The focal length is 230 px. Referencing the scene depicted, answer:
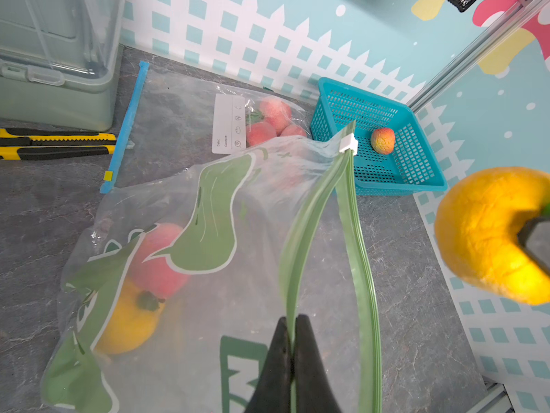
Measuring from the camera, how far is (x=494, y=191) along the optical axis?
11.7cm

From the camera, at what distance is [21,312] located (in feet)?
0.88

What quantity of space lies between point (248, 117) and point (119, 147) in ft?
0.67

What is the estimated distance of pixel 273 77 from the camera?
59.2 cm

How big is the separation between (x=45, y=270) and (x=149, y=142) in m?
0.21

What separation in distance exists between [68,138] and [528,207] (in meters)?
0.48

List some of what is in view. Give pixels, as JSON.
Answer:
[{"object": "white slider", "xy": [349, 143]}, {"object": "green bag", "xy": [209, 229]}]

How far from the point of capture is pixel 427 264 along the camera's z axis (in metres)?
0.57

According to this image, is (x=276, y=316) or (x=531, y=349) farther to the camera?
(x=531, y=349)

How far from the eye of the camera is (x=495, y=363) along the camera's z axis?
1.736 feet

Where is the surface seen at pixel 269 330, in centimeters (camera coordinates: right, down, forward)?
(-0.5, 13.9, 28.3)

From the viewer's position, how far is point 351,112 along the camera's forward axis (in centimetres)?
60.2

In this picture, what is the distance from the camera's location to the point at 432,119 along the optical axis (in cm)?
69.1

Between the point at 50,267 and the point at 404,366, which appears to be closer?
the point at 50,267

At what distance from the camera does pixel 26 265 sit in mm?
283

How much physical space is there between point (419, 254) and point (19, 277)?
0.72m

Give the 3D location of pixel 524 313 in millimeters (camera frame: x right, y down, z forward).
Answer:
(567, 228, 485)

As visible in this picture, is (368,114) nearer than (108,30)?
No
